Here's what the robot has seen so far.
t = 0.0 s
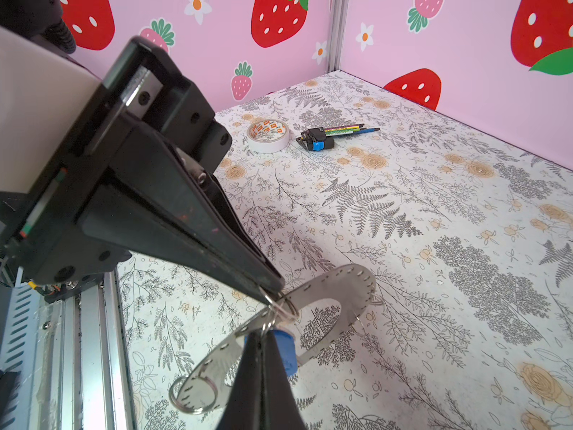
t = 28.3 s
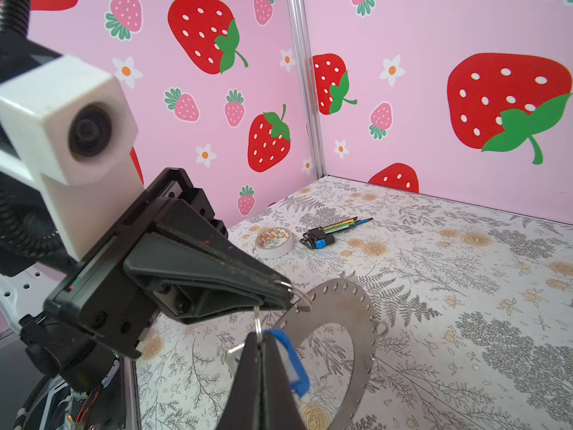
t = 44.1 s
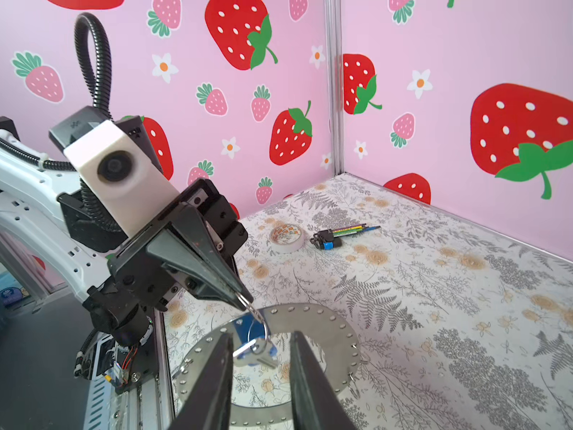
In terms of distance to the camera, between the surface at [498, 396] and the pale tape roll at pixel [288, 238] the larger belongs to the pale tape roll at pixel [288, 238].
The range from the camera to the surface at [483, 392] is 13.8 inches.
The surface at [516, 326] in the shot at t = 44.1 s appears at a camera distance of 16.3 inches.
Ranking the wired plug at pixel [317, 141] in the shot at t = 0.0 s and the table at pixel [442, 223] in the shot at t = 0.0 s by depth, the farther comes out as the wired plug.
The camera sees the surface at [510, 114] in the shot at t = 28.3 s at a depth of 19.4 inches.
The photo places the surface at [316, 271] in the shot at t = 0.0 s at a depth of 12.9 inches.
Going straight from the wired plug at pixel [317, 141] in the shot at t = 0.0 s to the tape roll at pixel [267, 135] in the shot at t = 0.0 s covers 4.3 inches.
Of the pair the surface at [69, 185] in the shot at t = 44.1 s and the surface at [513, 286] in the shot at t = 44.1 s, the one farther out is the surface at [513, 286] in the shot at t = 44.1 s.
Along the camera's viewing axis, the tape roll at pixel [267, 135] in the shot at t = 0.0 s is 20.3 inches out.
